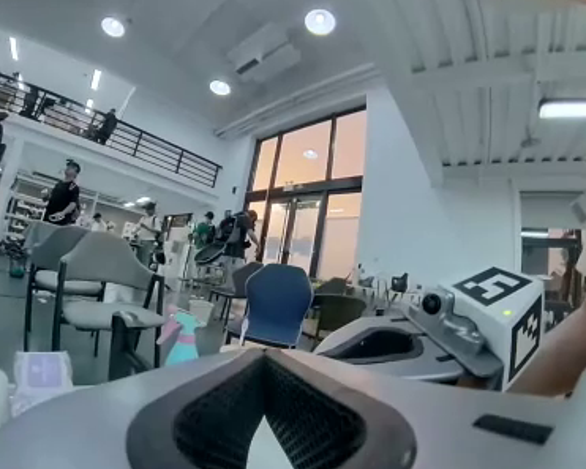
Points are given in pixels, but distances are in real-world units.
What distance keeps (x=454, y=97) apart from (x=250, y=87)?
518.5cm

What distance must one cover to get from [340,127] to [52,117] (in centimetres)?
637.2

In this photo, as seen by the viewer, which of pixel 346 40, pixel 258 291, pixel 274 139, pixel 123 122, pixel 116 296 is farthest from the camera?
pixel 274 139

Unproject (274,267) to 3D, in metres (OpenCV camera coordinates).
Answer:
(-0.124, 0.224, 1.590)

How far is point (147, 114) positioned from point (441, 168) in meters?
6.584

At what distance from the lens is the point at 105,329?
696mm

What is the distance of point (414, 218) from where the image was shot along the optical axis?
3.500 metres

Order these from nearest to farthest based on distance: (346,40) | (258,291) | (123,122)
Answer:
1. (258,291)
2. (346,40)
3. (123,122)

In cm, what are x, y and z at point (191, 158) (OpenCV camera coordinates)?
(-279.5, -216.2, 614.5)

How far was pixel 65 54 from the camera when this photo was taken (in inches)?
128.07

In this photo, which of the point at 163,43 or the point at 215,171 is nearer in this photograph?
the point at 163,43

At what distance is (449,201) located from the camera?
127.08 inches

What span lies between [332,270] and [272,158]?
3403 mm

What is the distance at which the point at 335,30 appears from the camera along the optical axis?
3.723m

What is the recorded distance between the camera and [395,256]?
3.556m

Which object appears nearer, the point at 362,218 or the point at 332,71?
the point at 362,218

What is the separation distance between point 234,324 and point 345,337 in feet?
4.193

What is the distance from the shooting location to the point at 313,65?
4.729 metres

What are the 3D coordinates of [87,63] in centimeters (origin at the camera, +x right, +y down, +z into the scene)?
(-476.4, -421.1, 373.7)

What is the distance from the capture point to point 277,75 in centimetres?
505.3

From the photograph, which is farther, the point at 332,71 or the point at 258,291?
the point at 332,71

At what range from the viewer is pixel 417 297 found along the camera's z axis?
2.728 meters

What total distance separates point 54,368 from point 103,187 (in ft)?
23.529
